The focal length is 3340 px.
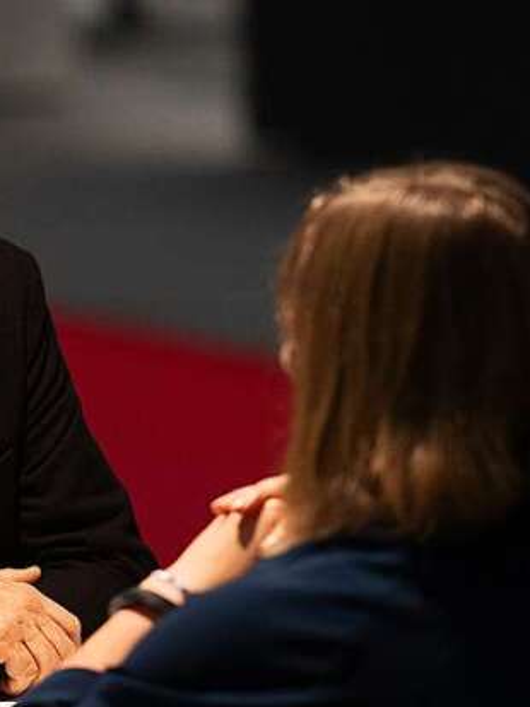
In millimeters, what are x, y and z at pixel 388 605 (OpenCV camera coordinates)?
(85, 174, 2305)

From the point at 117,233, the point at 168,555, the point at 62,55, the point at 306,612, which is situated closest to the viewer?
the point at 306,612

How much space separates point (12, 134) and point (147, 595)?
10.2 m

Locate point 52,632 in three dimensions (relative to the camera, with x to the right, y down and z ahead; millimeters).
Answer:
(-205, 270, 3219)

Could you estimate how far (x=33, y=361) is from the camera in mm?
3555

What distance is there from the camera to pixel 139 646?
236 cm

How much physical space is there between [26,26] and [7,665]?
34.0 feet

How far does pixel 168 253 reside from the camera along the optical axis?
1011 centimetres

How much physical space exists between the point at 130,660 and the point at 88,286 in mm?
7169

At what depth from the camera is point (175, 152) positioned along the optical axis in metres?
12.3

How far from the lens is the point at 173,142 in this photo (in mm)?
12602

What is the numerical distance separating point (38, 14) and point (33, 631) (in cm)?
1031

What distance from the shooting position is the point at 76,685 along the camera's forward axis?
2578mm

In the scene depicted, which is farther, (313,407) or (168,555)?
(168,555)

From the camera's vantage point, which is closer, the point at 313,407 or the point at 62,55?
the point at 313,407

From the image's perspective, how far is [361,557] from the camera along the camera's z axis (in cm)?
233

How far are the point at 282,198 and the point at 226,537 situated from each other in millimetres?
8333

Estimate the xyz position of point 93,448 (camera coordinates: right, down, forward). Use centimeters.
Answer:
(-19, 10, 360)

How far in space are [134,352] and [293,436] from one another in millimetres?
5946

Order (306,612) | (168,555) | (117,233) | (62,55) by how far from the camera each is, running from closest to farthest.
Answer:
(306,612) → (168,555) → (117,233) → (62,55)

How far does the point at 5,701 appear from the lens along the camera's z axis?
125 inches

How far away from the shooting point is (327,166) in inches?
465

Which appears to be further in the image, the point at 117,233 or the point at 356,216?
the point at 117,233
